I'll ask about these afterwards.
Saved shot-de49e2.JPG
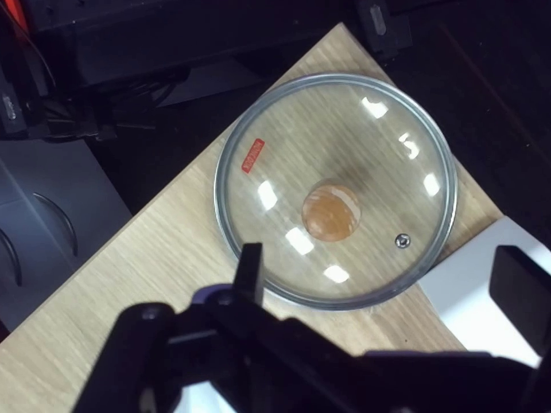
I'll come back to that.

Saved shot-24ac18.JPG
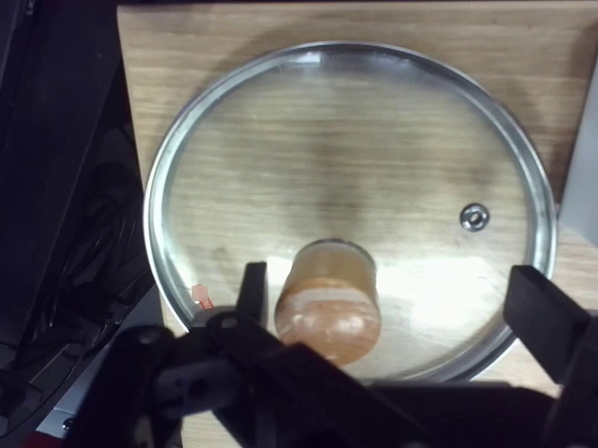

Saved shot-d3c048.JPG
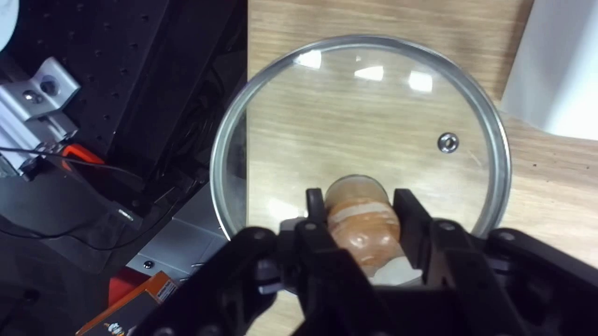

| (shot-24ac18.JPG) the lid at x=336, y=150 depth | 19.7 cm. |
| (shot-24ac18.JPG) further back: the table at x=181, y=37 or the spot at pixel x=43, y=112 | The spot at pixel x=43, y=112. |
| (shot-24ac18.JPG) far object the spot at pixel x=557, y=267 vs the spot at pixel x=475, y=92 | The spot at pixel x=557, y=267. |
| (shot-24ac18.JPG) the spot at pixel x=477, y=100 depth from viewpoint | 17.9 cm. |
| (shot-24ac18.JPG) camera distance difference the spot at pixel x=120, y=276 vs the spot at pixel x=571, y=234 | 21.0 cm. |
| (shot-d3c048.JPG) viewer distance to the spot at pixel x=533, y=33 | 20.5 cm. |
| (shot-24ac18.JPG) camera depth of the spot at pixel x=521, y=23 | 17.1 cm. |
